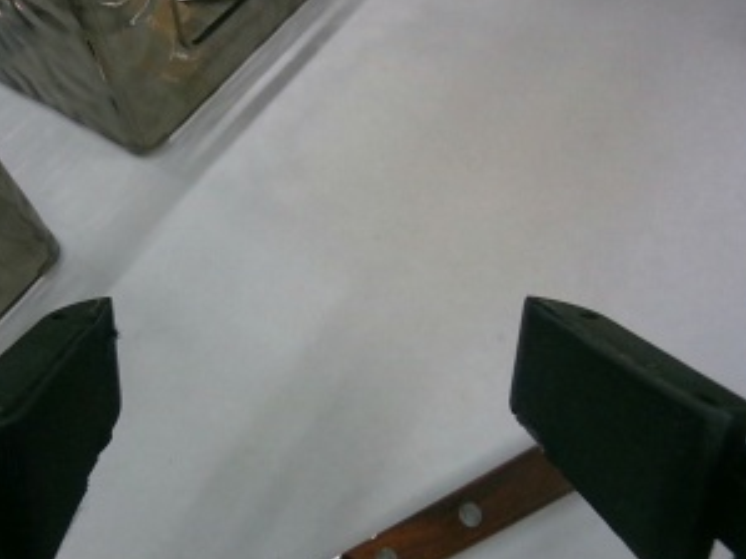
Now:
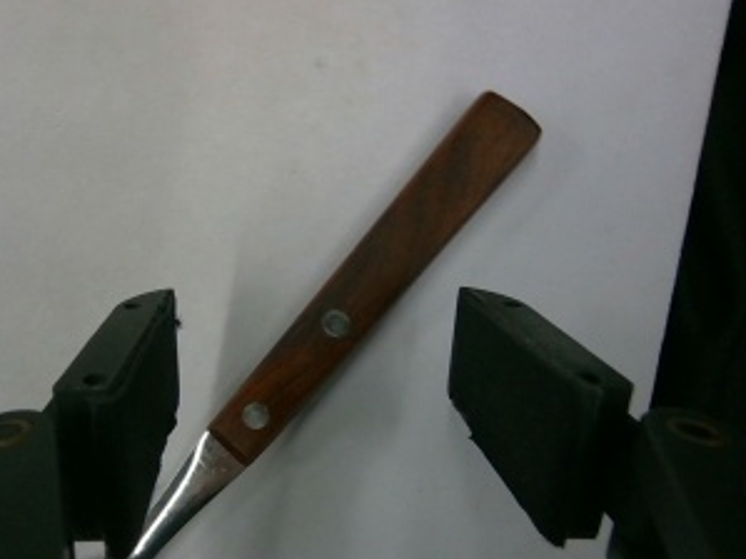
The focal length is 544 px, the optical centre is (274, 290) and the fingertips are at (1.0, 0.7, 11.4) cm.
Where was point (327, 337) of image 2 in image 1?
[461, 523]
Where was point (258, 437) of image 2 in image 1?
out of view
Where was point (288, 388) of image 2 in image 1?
[420, 548]
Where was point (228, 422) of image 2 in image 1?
[362, 553]
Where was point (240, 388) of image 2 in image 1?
[380, 533]
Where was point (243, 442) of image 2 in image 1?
out of view
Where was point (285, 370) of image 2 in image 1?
[420, 533]
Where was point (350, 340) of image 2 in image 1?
[479, 533]
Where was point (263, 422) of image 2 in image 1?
out of view
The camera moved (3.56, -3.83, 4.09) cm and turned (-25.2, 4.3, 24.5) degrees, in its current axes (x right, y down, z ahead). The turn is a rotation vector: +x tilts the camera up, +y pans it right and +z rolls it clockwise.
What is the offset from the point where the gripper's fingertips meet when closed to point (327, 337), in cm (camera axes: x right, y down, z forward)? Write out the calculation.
Same point in image 1: (461, 523)
Lens distortion: small
Without the rotation = (461, 523) rotated by (25.2, -4.3, -24.5) degrees = (433, 194)
Shift in y = 194 - 337 = -143 px
Pixels from centre = 194 - 290 = -96 px
Depth = (focal length · move down - pixels from centre · move ahead) / shift = (544 · (-3.83) - (-96) · 4.09) / (-143) = (-2083.52 - (-392.64)) / (-143) = -1690.88 / (-143) = 11.8 cm
Right of the camera = (x - centre x) · depth / focal length = (327 - 274) · 11.8 / 544 = 1.1 cm
Down from the camera = (y - centre y) · depth / focal length = (337 - 290) · 11.8 / 544 = 1.0 cm
From the fingertips = (right, down, depth) - fingertips = (1.1, 1.0, 11.8) - (1.0, 0.7, 11.4) = (0.1, 0.3, 0.4) cm
Would closing now pinch that exact spot? yes
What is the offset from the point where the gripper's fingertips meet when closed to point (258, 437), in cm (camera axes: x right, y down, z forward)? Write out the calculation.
Same point in image 1: out of view, so can't triangulate
Depth by eye ≈ 12.0 cm
Right of the camera = (x - centre x) · depth / focal length = (258 - 274) · 12.0 / 544 = -0.4 cm
Down from the camera = (y - centre y) · depth / focal length = (437 - 290) · 12.0 / 544 = 3.2 cm
From the fingertips = (right, down, depth) - fingertips = (-0.4, 3.2, 12.0) - (1.0, 0.7, 11.4) = (-1.4, 2.5, 0.6) cm
Would closing now pinch that exact spot? no
